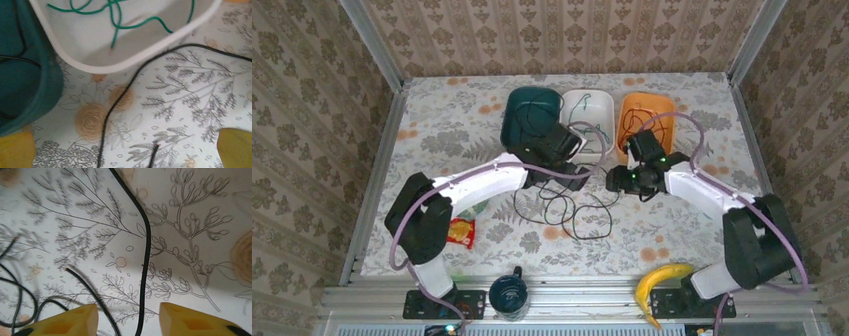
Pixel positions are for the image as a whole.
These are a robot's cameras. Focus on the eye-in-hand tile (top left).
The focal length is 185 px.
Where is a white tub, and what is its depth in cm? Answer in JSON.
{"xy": [87, 48], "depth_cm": 21.7}
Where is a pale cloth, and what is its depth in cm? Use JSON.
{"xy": [196, 100], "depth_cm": 19.8}
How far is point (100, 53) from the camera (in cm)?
21.5
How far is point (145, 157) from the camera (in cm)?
19.2
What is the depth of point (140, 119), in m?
0.200
